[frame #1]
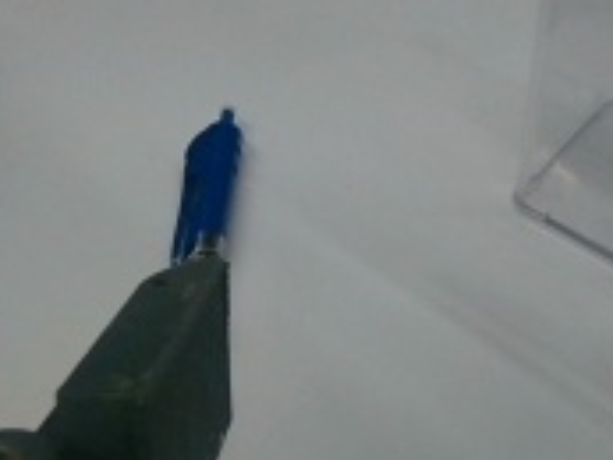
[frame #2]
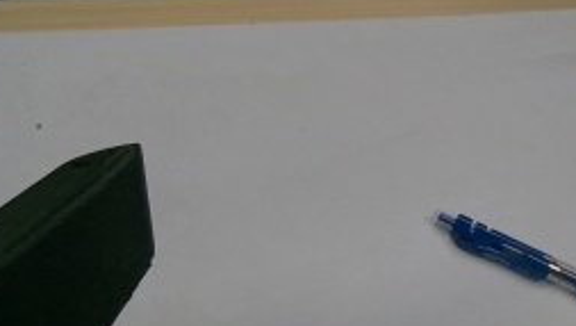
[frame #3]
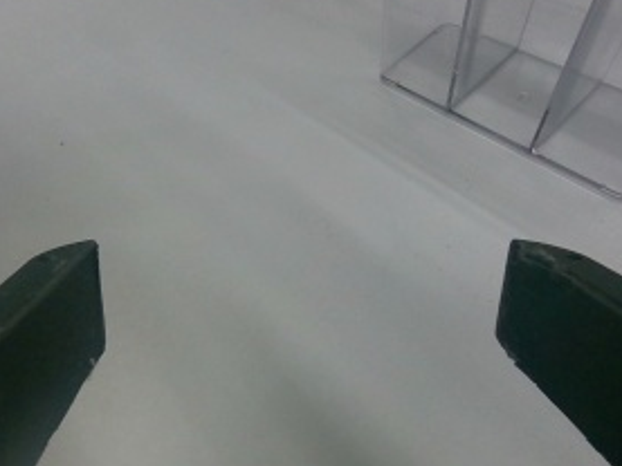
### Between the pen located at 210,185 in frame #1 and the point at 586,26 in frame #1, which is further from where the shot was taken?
The point at 586,26 in frame #1.

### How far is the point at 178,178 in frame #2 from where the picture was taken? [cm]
26.4 cm.

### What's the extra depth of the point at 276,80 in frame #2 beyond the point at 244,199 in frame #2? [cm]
8.2 cm.

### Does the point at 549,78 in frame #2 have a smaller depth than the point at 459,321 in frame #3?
No.

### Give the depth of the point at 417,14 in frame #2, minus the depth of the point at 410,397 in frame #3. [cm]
30.0 cm.

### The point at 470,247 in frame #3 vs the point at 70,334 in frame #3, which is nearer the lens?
The point at 70,334 in frame #3.

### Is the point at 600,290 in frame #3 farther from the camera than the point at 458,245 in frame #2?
No.

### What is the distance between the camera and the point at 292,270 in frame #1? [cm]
20.4 cm.

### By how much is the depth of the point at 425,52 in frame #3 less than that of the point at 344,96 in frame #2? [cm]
10.6 cm.

